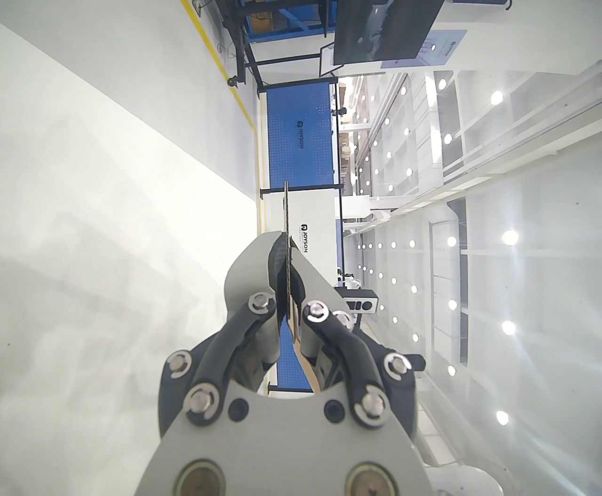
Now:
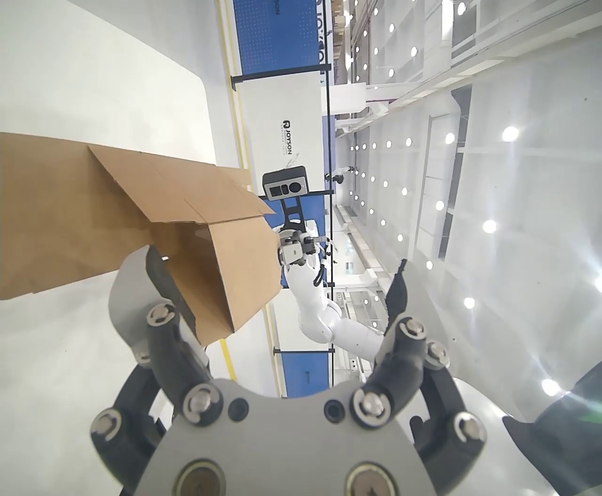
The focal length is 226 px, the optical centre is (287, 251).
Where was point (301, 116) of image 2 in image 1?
[317, 220]
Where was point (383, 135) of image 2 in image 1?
[387, 236]
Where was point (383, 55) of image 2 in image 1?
[382, 174]
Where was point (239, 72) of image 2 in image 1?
[267, 186]
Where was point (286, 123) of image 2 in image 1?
[303, 226]
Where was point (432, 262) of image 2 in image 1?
[454, 367]
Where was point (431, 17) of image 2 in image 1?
[422, 146]
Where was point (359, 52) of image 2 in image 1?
[362, 172]
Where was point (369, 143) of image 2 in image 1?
[375, 243]
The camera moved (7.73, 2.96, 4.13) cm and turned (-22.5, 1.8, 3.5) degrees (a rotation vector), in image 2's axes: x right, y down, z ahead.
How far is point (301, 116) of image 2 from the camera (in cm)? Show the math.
Same point in image 1: (317, 220)
Lens distortion: small
Without the rotation = (317, 220) rotated by (22.5, -1.8, -3.5) degrees = (308, 117)
Shift in x = 308 - 301 = 7 px, too small to triangulate
Depth by eye ≈ 265.5 cm
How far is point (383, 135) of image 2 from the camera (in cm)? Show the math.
Same point in image 1: (387, 236)
Lens distortion: small
Without the rotation = (387, 236) rotated by (22.5, -1.8, -3.5) degrees = (386, 133)
Shift in x = 386 - 383 = 3 px, too small to triangulate
Depth by eye ≈ 645.8 cm
